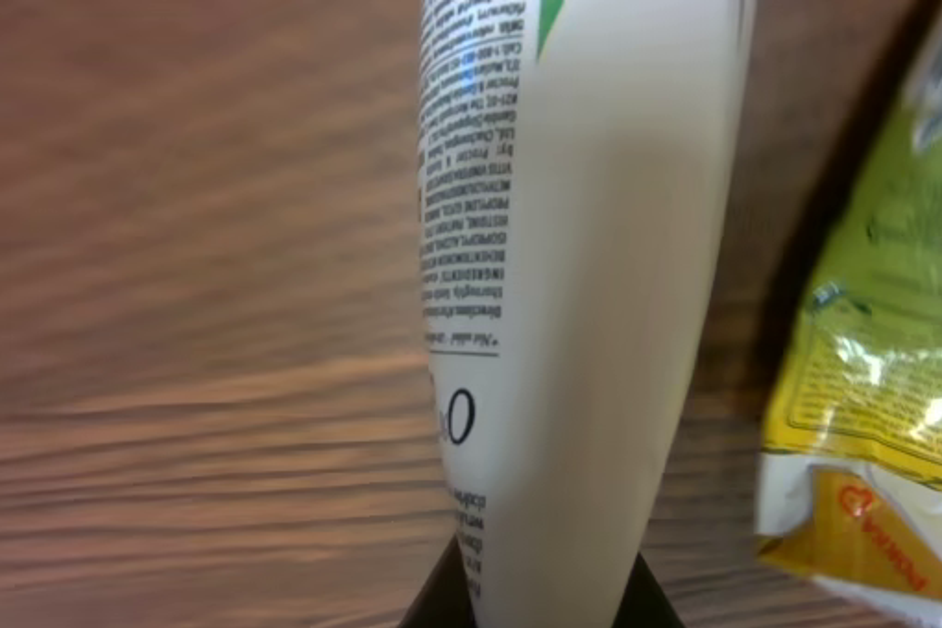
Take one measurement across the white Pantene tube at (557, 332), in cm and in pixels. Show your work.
Actual size ≈ 3.4 cm
Edges: (429, 332), (699, 332)
Apparent size = 699 - 429 = 270 px
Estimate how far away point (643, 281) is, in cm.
6.8
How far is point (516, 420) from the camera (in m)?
0.068
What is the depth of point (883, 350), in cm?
10.7
